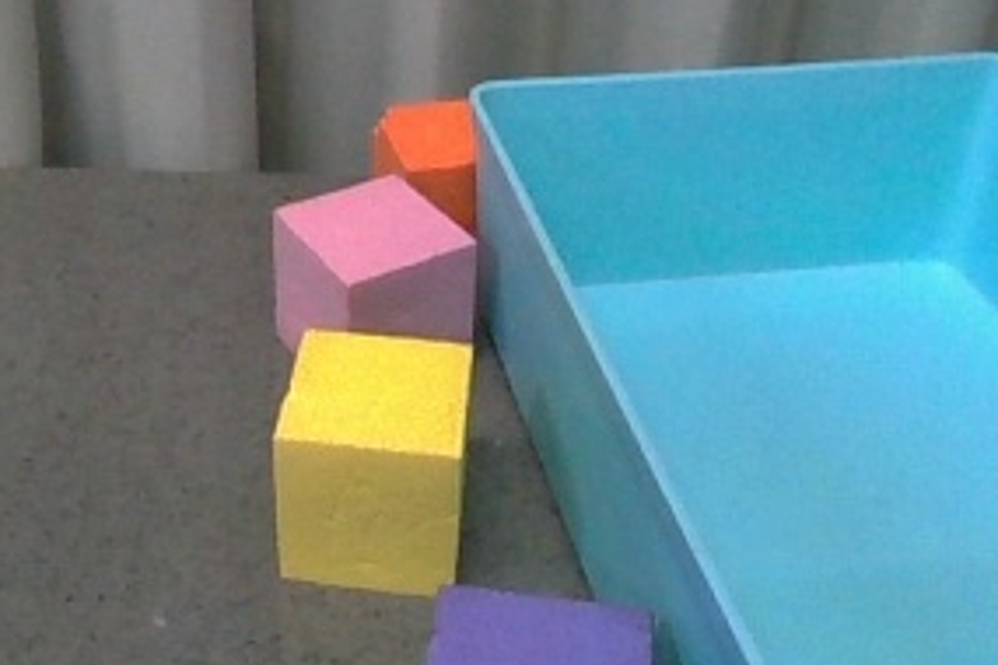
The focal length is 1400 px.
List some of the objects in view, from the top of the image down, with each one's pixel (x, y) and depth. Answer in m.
- orange cube: [432, 145]; 0.612 m
- pink cube: [379, 257]; 0.527 m
- yellow cube: [369, 435]; 0.434 m

